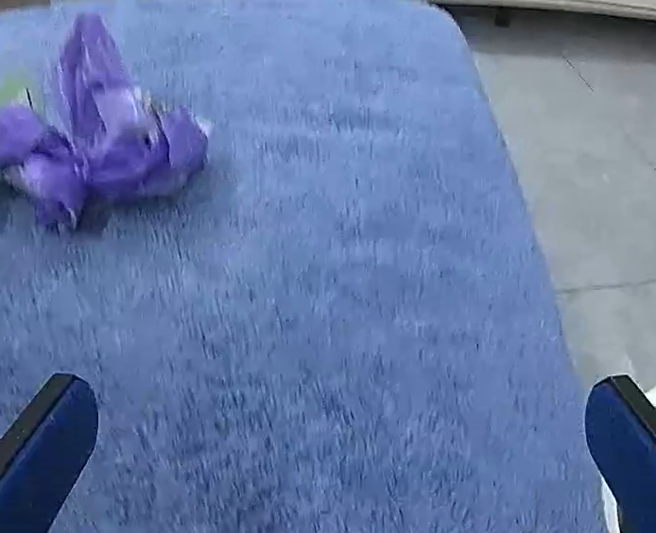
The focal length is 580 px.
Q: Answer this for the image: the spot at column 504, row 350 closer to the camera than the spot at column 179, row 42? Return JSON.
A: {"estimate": true}
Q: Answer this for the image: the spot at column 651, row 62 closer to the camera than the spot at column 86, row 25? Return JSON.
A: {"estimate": false}
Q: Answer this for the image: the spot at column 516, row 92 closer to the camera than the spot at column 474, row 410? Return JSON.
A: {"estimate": false}
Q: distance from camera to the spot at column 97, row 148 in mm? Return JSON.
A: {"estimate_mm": 223}
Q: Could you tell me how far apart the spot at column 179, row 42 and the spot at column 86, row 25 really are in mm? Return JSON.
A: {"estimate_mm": 121}
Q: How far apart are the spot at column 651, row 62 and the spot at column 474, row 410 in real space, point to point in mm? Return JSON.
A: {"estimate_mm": 1677}
